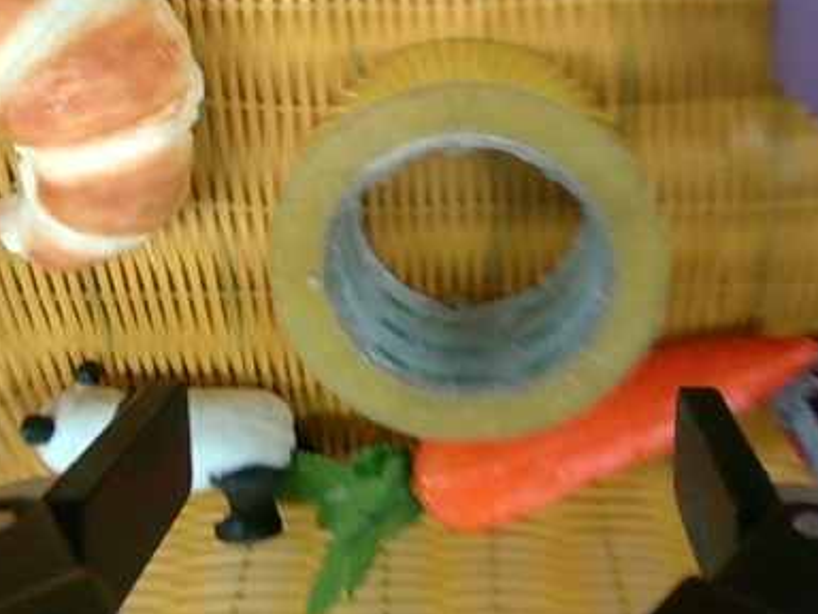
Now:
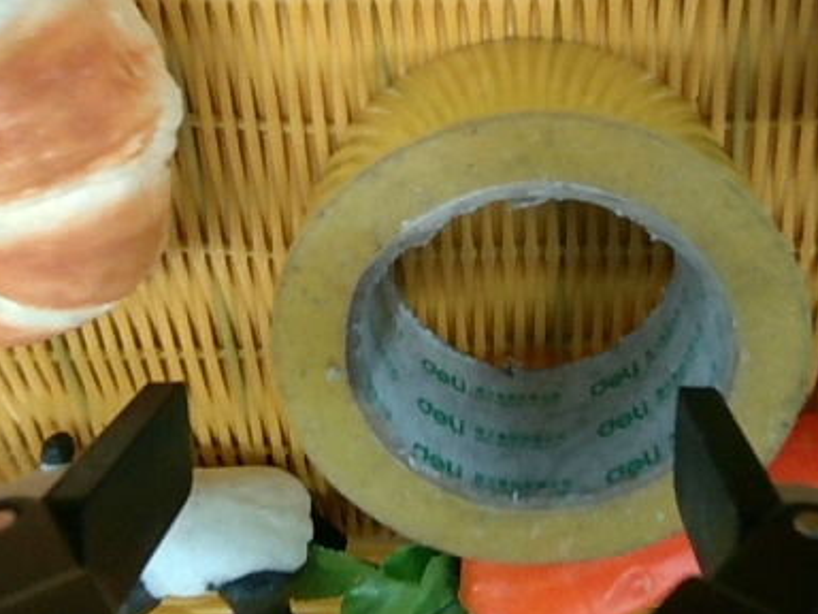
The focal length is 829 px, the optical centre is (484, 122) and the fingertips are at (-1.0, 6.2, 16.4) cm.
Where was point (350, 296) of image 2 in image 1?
[327, 220]
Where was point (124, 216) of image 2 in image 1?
[160, 163]
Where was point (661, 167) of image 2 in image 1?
[554, 124]
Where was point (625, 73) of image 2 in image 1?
[534, 62]
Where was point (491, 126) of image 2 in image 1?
[430, 93]
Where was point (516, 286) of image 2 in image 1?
[459, 237]
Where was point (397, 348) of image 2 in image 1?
[364, 279]
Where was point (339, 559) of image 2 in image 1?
[316, 464]
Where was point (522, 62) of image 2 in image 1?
[459, 54]
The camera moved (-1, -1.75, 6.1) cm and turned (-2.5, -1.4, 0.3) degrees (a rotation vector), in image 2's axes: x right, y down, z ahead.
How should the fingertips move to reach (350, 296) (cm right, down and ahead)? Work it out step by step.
Same point in image 1: (327, 220)
Lens distortion: small
Without the rotation = (327, 220) rotated by (2.5, 1.4, -0.3) degrees = (349, 184)
Shift in y = 184 - 296 = -112 px
Pixels from centre = 184 - 122 = 62 px
Depth = (focal length · move down - pixels from centre · move ahead) / shift = (829 · (-1.75) - 62 · 6.1) / (-112) = (-1450.75 - 378.2) / (-112) = -1828.95 / (-112) = 16.3 cm
Right of the camera = (x - centre x) · depth / focal length = (350 - 484) · 16.3 / 829 = -2.6 cm
Down from the camera = (y - centre y) · depth / focal length = (296 - 122) · 16.3 / 829 = 3.4 cm
Offset = (right, down, depth) - fingertips = (-2.6, 3.4, 16.3) - (-1.0, 6.2, 16.4) = (-1.6, -2.8, -0.1) cm
Between the fingers? no
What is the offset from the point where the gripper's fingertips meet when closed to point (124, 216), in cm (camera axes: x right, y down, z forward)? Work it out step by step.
Same point in image 1: (160, 163)
Lens distortion: small
Without the rotation = (160, 163) rotated by (2.5, 1.4, -0.3) degrees = (184, 128)
Shift in y = 128 - 216 = -88 px
Pixels from centre = 128 - 122 = 6 px
Depth = (focal length · move down - pixels from centre · move ahead) / shift = (829 · (-1.75) - 6 · 6.1) / (-88) = (-1450.75 - 36.6) / (-88) = -1487.35 / (-88) = 16.9 cm
Right of the camera = (x - centre x) · depth / focal length = (124 - 484) · 16.9 / 829 = -7.3 cm
Down from the camera = (y - centre y) · depth / focal length = (216 - 122) · 16.9 / 829 = 1.9 cm
Offset = (right, down, depth) - fingertips = (-7.3, 1.9, 16.9) - (-1.0, 6.2, 16.4) = (-6.3, -4.3, 0.5) cm
Between the fingers? no
